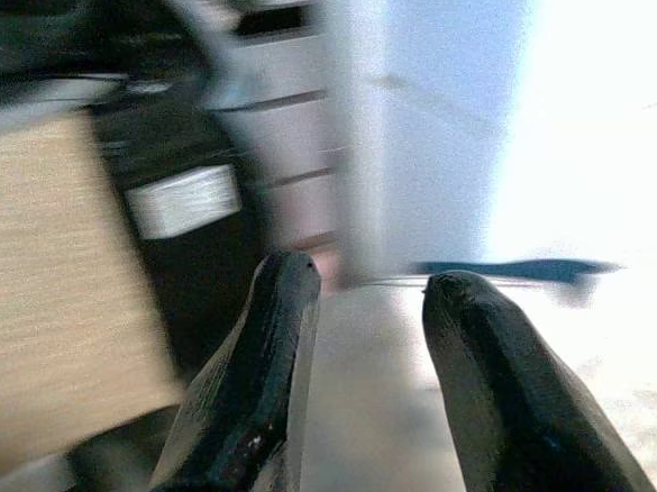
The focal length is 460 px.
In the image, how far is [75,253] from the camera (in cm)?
35.2

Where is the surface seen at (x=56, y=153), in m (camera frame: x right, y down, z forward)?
(-0.191, -0.065, 0.321)

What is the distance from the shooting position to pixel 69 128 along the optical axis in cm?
32.1

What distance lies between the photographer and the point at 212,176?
38.0 cm

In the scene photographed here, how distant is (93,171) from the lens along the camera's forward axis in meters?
0.34

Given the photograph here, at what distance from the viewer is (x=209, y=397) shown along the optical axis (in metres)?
0.06

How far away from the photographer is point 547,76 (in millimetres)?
191

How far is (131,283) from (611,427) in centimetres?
38.3

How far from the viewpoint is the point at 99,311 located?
384mm

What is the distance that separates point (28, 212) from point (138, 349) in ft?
0.51

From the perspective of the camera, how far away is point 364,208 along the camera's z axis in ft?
1.19

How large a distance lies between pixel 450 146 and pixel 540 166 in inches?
1.98

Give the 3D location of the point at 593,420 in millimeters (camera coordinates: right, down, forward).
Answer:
(35, 23, 60)

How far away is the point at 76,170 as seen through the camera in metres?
0.33

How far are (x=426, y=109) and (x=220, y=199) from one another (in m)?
0.20

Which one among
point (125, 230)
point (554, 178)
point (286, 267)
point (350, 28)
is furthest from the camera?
point (125, 230)

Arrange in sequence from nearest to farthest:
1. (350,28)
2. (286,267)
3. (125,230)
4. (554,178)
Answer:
(286,267)
(554,178)
(350,28)
(125,230)

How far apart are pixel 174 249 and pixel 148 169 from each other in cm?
7.4

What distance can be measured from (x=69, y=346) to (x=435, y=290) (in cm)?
38.9

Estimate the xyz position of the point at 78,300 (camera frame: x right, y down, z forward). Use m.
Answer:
(-0.203, 0.044, 0.371)

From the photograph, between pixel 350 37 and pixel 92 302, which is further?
pixel 92 302

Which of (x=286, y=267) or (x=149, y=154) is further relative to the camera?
(x=149, y=154)

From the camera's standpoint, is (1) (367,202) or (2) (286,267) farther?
(1) (367,202)
